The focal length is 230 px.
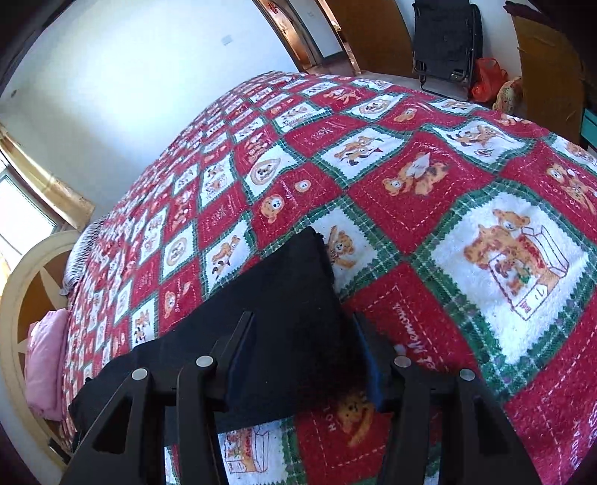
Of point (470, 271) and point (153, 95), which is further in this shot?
point (153, 95)

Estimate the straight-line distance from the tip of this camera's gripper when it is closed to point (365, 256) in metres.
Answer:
0.05

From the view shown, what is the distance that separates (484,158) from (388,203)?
91mm

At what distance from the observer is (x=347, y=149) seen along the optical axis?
23.1 centimetres

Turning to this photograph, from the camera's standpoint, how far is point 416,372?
0.214 feet

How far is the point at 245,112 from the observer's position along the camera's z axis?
587 mm

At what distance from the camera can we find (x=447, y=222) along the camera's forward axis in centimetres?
10.7

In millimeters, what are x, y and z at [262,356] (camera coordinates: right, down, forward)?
(-23, 60, 127)

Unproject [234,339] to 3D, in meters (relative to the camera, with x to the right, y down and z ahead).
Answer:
(-0.027, 0.034, 0.088)

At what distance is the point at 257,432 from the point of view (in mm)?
107

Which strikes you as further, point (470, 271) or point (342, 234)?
point (342, 234)

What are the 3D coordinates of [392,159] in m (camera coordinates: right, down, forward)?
(0.080, -0.084, 0.175)

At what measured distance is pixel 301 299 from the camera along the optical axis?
0.458 ft

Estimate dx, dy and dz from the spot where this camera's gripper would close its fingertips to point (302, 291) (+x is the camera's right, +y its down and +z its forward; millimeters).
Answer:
(0, -15, 13)

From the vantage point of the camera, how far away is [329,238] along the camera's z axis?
16.7cm

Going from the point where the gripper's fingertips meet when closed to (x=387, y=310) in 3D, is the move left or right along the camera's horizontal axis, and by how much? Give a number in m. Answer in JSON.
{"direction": "right", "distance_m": 0.042}

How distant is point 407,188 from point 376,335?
107mm

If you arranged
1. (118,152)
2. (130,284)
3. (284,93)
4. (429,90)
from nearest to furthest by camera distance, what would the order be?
(130,284), (284,93), (429,90), (118,152)

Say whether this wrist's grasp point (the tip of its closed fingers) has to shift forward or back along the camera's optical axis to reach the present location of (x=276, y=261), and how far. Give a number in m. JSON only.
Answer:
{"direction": "forward", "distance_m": 0.043}

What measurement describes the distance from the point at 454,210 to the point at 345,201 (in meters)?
0.09

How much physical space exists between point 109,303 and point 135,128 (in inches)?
83.17

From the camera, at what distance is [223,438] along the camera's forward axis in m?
0.12

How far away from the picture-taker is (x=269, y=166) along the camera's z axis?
30.8 cm

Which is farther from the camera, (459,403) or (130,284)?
(130,284)

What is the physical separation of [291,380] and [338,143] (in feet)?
0.83

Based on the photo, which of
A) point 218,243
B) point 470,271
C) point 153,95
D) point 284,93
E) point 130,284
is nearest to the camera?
point 470,271

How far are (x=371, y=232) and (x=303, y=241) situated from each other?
51mm
